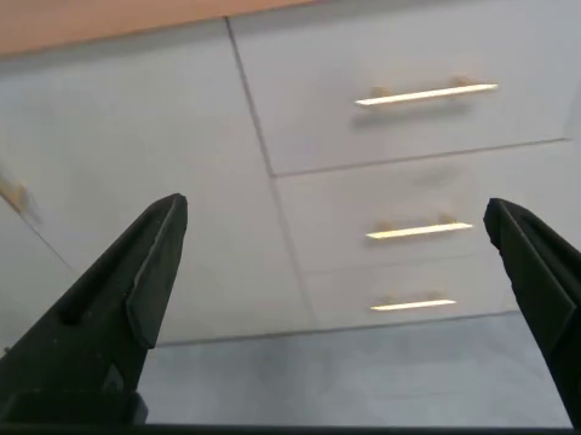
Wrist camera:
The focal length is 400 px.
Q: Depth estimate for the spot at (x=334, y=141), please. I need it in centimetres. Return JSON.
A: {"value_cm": 50.7}
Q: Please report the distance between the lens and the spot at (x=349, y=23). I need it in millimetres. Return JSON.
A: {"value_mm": 400}
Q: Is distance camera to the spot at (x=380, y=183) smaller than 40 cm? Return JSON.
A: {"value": false}
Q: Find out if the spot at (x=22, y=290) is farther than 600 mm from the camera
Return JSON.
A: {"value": true}
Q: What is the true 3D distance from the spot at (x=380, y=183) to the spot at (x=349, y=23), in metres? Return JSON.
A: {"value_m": 0.230}
